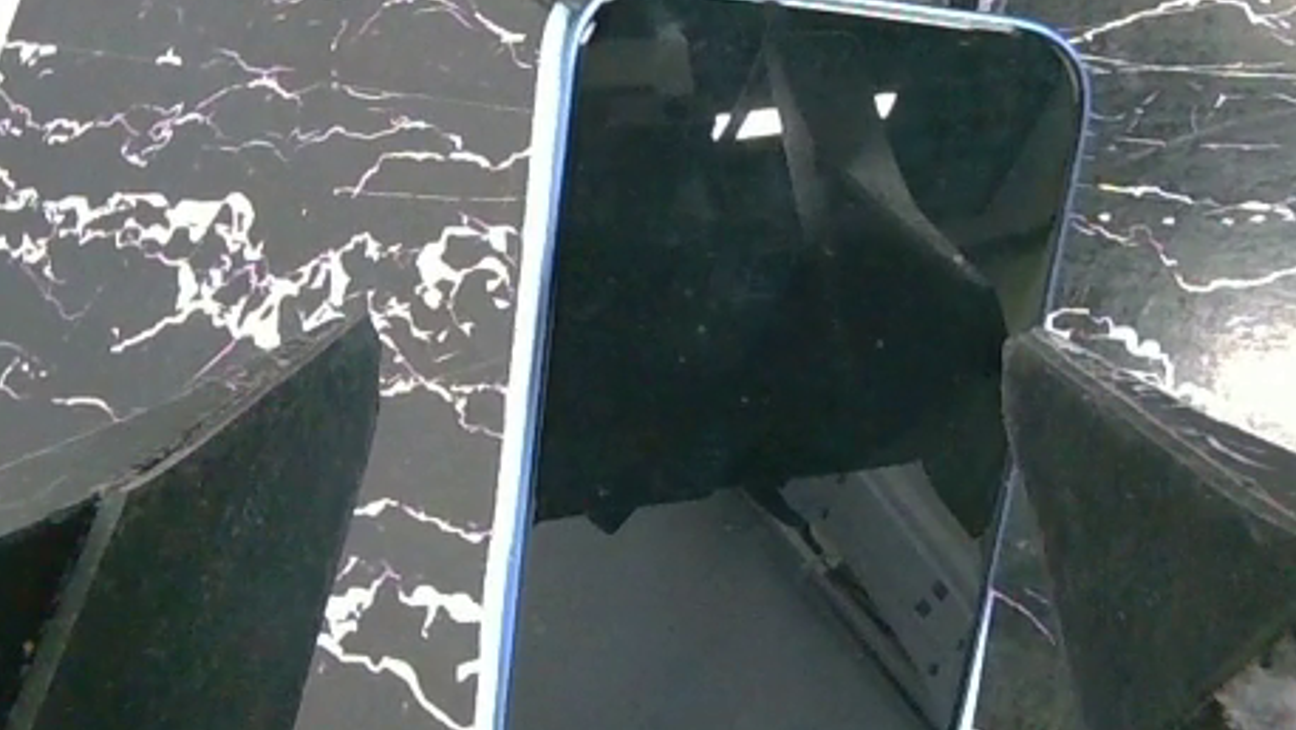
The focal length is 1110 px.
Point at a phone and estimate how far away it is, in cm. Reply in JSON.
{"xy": [799, 190], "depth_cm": 14.6}
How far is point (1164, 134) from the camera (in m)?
0.314
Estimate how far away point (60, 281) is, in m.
0.499
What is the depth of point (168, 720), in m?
0.094
